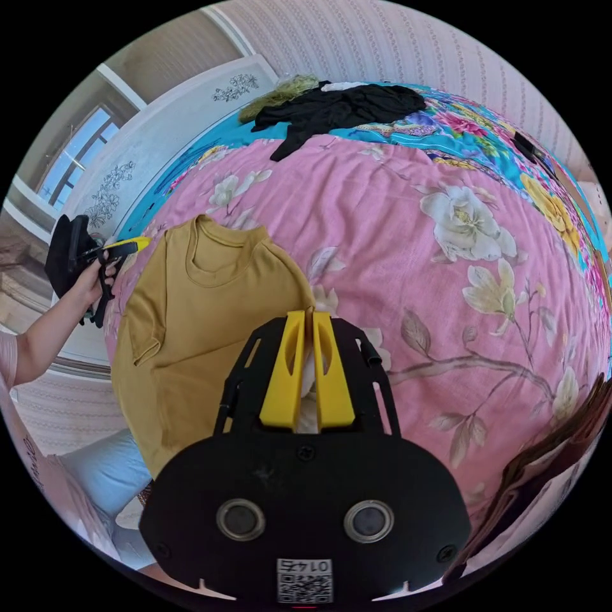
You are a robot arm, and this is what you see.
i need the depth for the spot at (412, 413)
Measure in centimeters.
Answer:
14 cm
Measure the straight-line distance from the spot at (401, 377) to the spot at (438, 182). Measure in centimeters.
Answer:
28 cm
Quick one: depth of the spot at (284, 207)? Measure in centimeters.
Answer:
25 cm
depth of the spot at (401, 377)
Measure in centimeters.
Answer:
15 cm
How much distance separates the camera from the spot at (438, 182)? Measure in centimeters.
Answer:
18 cm
